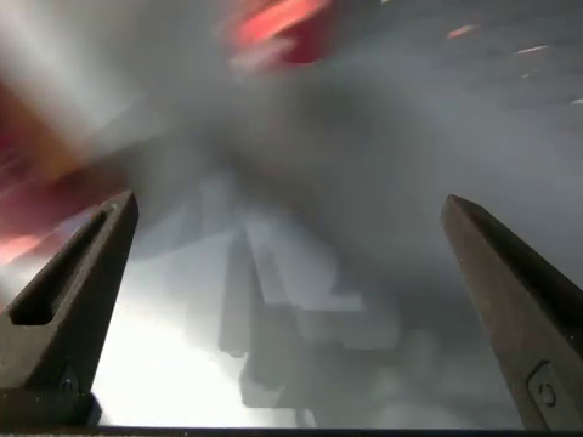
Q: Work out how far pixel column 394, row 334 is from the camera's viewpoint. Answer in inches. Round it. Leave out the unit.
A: 9
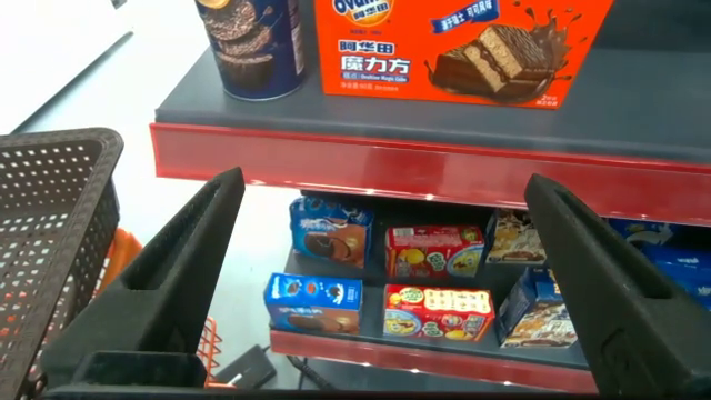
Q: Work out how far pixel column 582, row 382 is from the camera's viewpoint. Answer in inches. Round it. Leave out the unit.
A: 20
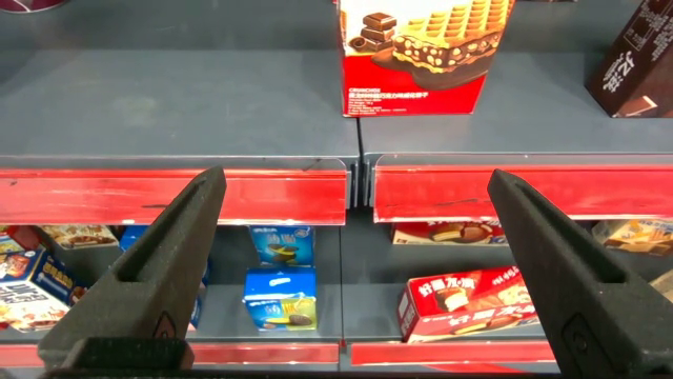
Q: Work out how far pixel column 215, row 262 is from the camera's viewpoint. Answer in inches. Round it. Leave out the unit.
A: 25
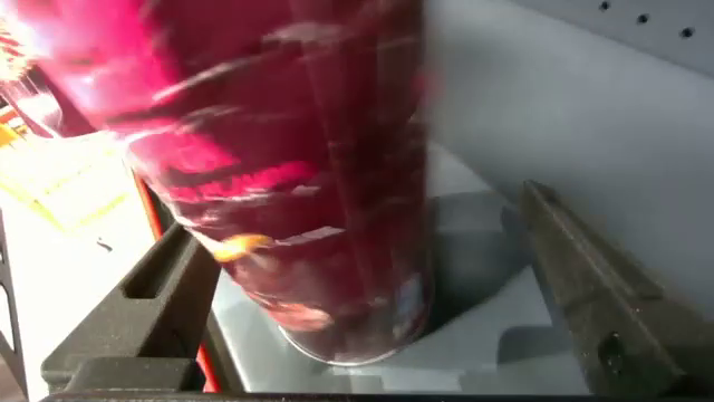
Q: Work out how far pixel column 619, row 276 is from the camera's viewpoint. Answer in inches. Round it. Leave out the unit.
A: 3
